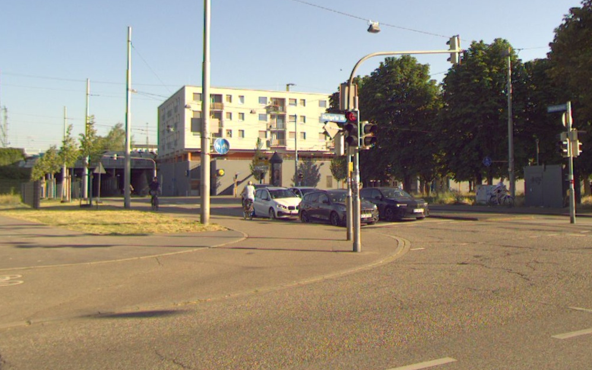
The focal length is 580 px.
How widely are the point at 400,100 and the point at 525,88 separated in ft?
36.0

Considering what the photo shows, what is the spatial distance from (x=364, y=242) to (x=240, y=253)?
3.35 meters

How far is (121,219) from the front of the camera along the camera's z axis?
21.5 metres

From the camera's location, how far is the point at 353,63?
16470 millimetres

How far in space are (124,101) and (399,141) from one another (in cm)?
2970

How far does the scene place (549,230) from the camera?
1613 cm

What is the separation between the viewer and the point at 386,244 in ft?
45.9

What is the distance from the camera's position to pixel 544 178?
36329 millimetres

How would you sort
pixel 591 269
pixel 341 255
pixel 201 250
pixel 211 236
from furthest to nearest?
pixel 211 236
pixel 201 250
pixel 341 255
pixel 591 269

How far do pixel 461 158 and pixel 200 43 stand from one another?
34903 millimetres

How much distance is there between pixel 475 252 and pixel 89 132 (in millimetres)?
30389

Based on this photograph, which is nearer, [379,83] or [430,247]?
[430,247]

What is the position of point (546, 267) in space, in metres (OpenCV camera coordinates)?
(4.17, 1.32, 9.56)

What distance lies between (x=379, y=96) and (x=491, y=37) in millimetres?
11156

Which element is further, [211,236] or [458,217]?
[458,217]

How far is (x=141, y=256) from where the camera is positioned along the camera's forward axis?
12204mm

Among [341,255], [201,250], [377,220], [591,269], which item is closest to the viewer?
[591,269]

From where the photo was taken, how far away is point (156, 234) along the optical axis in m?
16.1

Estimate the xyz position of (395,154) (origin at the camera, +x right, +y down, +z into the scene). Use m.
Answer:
(9.58, -2.80, 55.60)

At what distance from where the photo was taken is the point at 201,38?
2121 cm

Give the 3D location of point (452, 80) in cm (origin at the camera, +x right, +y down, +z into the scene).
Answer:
(1340, -853, 4872)

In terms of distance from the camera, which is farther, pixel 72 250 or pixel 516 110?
pixel 516 110

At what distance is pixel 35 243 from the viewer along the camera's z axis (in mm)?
14472
